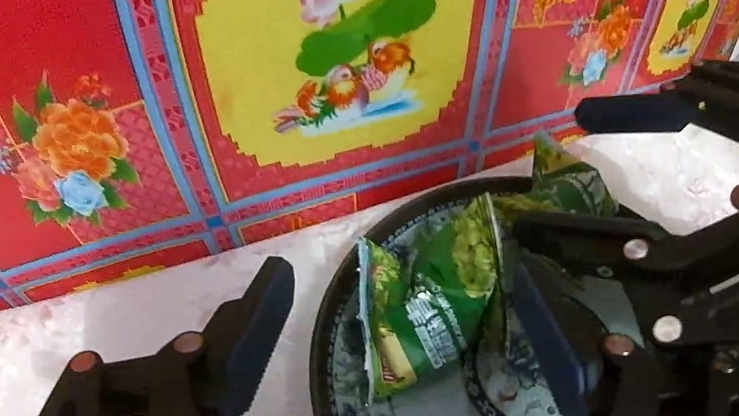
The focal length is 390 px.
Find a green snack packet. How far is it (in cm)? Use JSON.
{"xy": [418, 315], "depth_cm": 11.7}
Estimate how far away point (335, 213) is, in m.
0.206
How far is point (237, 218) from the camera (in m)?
0.177
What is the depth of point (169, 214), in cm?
15.7
